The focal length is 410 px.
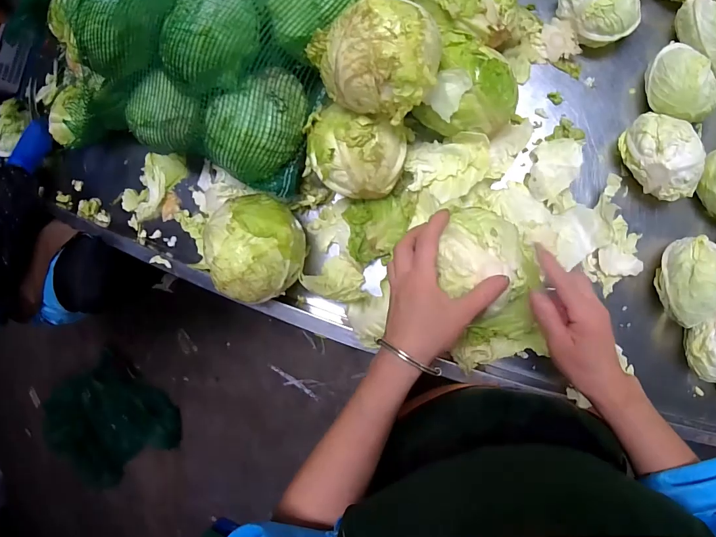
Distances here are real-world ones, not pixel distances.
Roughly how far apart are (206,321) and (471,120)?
1.378 meters

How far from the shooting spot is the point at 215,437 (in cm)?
141.2

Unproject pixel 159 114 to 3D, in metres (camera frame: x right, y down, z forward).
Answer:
(-0.224, -0.165, 0.383)

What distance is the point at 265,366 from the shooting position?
1.439m

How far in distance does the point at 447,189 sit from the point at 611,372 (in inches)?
10.07

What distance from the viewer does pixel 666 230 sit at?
411 mm

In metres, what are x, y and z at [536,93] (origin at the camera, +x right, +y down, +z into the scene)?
(0.216, -0.225, 0.441)

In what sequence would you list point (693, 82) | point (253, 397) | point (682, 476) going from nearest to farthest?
point (682, 476) → point (693, 82) → point (253, 397)

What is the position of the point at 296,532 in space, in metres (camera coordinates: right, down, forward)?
(-0.056, 0.197, 0.259)

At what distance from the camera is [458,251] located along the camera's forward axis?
0.356 metres

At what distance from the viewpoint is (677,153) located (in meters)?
0.328

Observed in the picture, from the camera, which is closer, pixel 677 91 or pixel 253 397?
pixel 677 91

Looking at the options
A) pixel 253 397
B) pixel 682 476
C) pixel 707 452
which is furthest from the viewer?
pixel 253 397

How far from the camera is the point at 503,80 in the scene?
0.358 metres

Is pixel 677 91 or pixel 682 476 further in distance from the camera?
pixel 677 91

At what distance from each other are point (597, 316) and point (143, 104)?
1.666 feet

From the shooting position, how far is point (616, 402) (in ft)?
0.914

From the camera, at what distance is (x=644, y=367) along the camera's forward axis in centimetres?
42.7

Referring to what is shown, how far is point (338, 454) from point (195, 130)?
350mm

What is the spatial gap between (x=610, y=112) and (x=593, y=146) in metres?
0.060

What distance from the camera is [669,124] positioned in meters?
0.330

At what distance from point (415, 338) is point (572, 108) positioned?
36.0cm

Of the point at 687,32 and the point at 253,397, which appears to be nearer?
the point at 687,32
